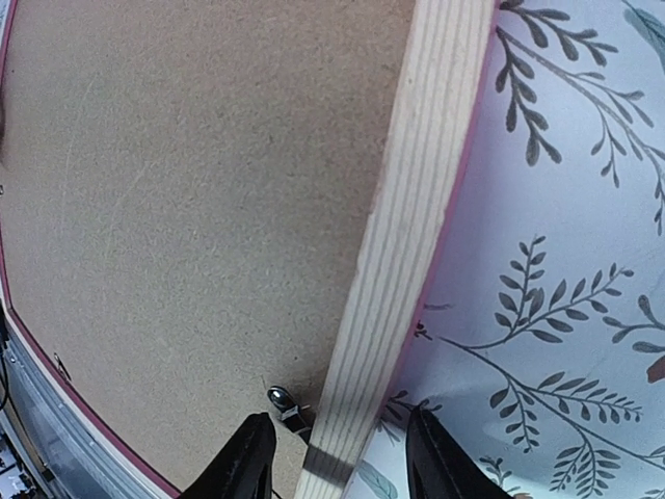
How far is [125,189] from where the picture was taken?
0.117m

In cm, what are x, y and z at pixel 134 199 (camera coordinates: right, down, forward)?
(-7.4, -1.8, 11.6)

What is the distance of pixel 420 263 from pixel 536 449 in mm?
69

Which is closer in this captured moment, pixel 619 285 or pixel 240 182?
pixel 619 285

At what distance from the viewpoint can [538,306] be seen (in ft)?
0.243

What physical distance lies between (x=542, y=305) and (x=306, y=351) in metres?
0.065

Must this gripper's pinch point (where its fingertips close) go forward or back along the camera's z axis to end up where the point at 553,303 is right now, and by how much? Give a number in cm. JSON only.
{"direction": "back", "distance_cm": 2.1}

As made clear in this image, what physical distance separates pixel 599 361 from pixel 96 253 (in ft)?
0.614

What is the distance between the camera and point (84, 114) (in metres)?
0.123

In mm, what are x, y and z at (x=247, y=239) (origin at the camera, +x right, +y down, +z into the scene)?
(-25, -2, 99)

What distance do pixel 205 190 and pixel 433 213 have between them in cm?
6.8

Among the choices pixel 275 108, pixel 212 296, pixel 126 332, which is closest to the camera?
pixel 275 108

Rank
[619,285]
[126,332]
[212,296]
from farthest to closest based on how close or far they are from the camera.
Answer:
[126,332]
[212,296]
[619,285]

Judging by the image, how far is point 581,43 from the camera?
57 mm

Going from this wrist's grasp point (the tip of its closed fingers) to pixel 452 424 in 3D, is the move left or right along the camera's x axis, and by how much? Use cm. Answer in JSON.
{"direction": "right", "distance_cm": 3.2}

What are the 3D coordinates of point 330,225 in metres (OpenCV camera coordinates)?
(-0.001, -0.006, 0.088)

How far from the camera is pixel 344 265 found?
0.089m

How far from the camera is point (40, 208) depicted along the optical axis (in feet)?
0.511

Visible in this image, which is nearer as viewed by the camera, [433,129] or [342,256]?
[433,129]

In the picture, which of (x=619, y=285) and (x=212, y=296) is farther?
(x=212, y=296)

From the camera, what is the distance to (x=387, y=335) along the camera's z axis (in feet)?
0.262

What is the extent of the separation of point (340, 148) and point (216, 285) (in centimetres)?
5.8

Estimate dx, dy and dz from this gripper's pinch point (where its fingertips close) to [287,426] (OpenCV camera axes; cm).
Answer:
(-1.7, 0.8, 1.5)

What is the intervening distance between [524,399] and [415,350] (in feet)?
0.111

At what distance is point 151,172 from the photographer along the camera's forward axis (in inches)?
4.32

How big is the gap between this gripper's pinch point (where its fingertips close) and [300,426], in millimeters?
19

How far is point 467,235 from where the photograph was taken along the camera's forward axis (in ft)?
0.256
